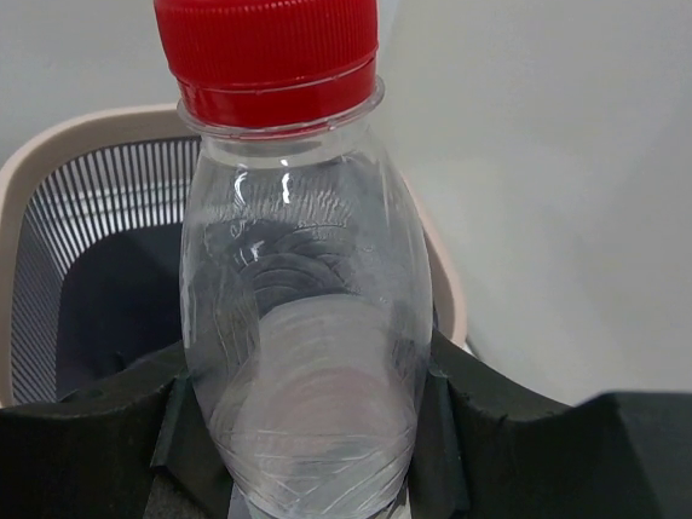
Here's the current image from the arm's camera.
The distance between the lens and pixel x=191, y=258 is 3.2 inches.
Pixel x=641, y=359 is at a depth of 17.1 inches.
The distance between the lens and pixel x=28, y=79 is 20.9 inches.
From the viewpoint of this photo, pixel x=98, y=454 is 2.1 inches away.
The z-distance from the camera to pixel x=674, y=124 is 14.5 inches.
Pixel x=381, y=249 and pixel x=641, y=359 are 17.8 inches apart.
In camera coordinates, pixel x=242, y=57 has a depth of 2.4 inches.
